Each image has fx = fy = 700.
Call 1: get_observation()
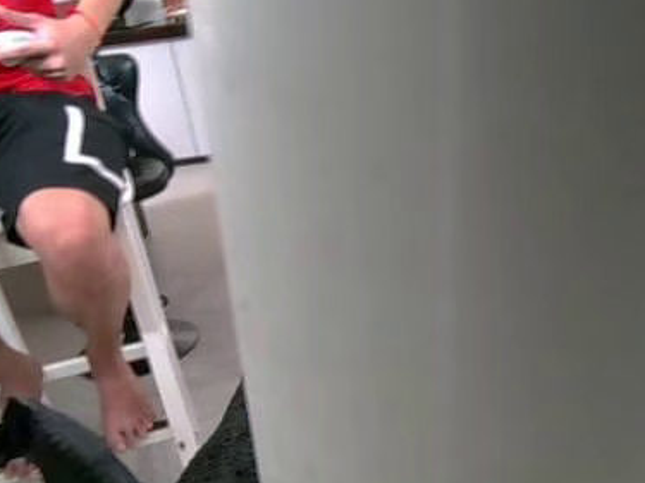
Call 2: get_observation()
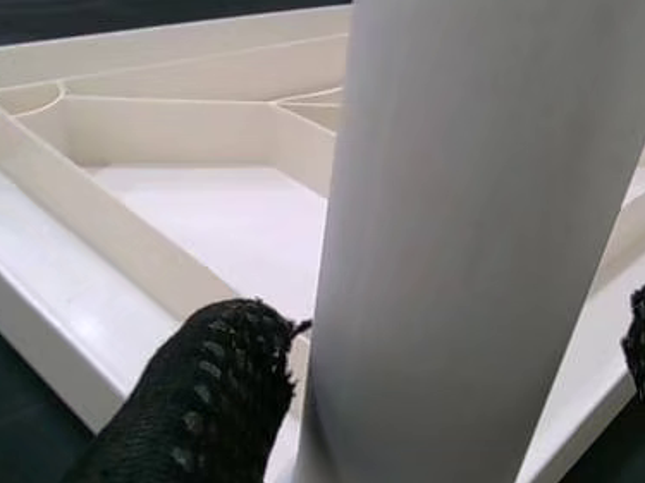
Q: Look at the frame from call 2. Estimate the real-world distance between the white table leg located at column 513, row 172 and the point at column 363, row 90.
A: 0.7 inches
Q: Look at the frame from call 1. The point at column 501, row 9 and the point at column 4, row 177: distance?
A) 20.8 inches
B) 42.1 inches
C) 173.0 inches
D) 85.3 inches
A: B
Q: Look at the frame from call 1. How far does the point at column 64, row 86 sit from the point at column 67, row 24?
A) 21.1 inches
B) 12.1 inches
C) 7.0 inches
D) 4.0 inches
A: D
